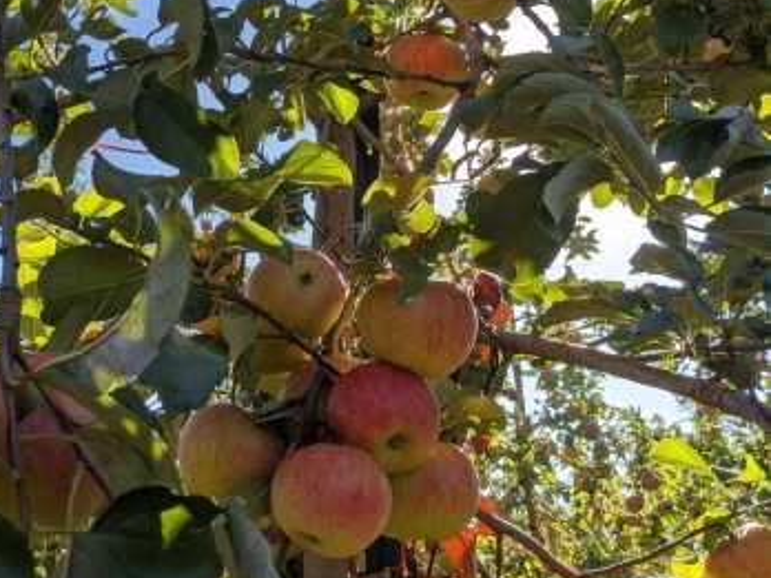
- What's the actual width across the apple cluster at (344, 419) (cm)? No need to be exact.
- The apple cluster at (344, 419): about 17cm.
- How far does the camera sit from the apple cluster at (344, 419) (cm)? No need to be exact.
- Depth: 106cm.
